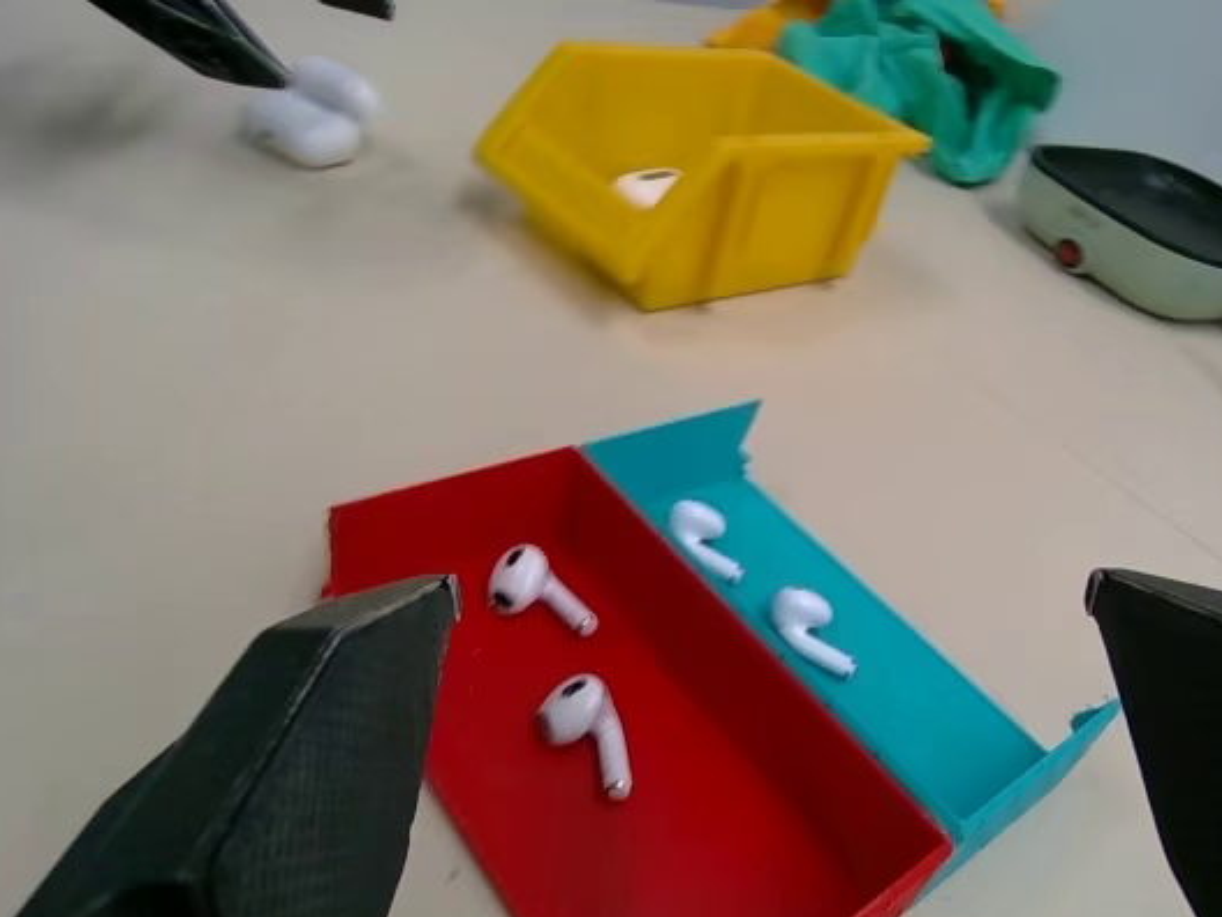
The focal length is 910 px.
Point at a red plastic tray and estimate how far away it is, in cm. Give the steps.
Location: (686, 908)
Edge pixels: (465, 840), (733, 616)
Size in pixels = √((733 − 465)² + (840 − 616)²) = 349 px
Physical size ≈ 8.6 cm
Distance = focal length × physical size / size in pixels = 910 × 8.6 / 349 = 22.4 cm
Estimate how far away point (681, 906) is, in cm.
20.8
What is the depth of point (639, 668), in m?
0.260
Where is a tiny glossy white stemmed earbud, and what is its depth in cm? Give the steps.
Location: (577, 707)
Edge pixels: (561, 683), (620, 801)
Size in pixels = √((620 − 561)² + (801 − 683)²) = 132 px
Physical size ≈ 3.4 cm
Distance = focal length × physical size / size in pixels = 910 × 3.4 / 132 = 23.4 cm
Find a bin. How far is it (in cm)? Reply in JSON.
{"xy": [788, 163], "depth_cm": 40.7}
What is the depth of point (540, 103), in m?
0.429
